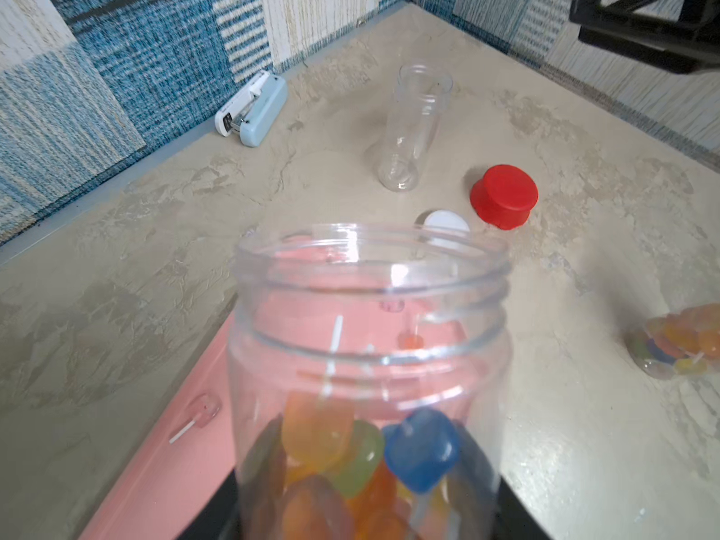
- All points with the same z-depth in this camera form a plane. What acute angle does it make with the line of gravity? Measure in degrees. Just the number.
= 64
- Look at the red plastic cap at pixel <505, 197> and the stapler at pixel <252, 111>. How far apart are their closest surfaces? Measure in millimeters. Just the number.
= 252
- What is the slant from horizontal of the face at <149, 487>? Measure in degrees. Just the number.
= 1
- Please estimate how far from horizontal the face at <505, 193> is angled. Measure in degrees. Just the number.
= 6
